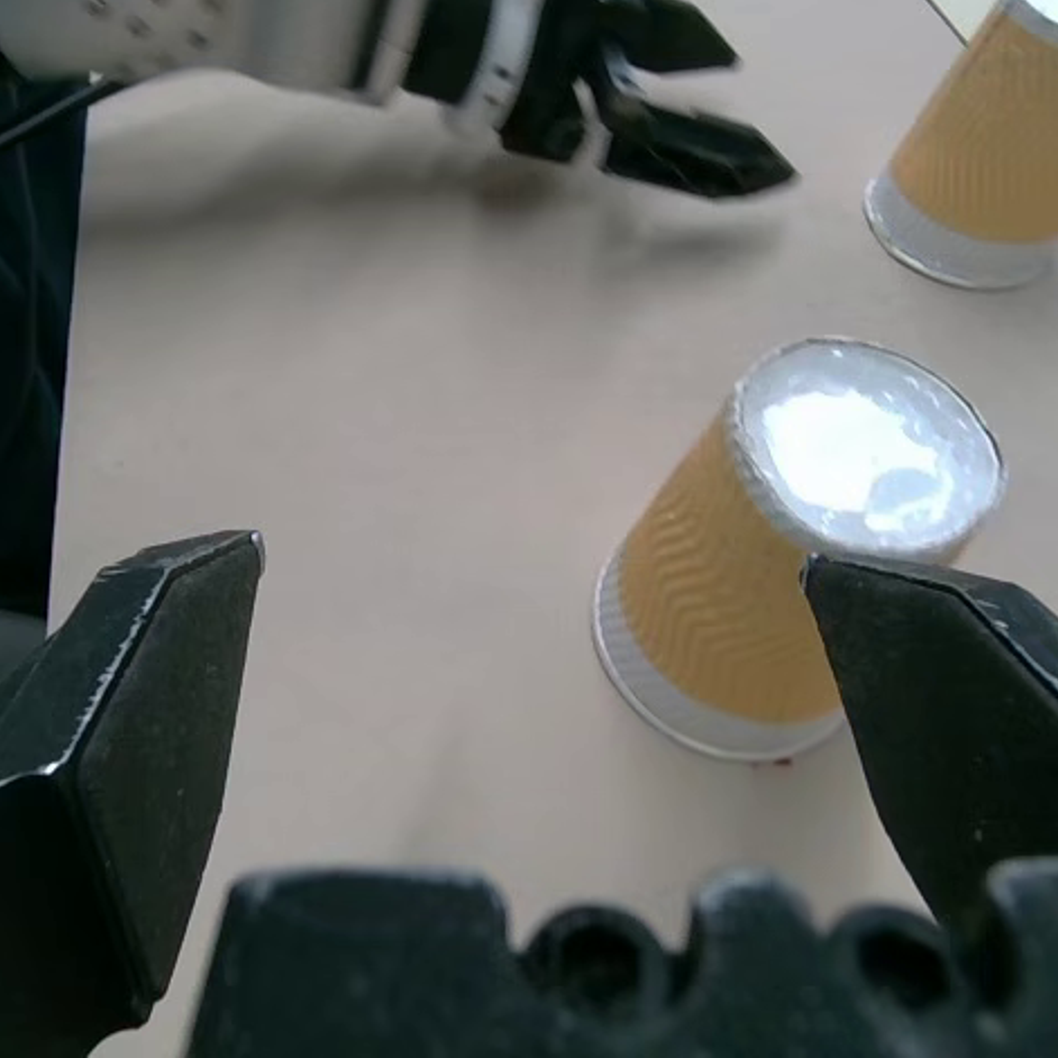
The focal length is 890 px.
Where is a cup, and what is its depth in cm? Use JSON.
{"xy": [838, 450], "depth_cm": 17.4}
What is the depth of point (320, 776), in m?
0.209
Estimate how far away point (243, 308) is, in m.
0.293
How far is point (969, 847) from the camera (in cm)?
7.4
